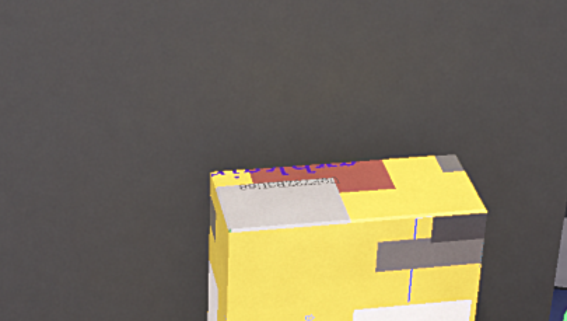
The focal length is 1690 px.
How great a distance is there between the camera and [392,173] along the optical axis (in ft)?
1.92

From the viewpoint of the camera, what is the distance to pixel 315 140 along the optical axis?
61.2cm

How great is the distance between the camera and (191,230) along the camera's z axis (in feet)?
2.04

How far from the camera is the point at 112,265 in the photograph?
2.037 feet

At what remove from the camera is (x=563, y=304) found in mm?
810

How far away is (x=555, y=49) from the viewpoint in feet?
2.02
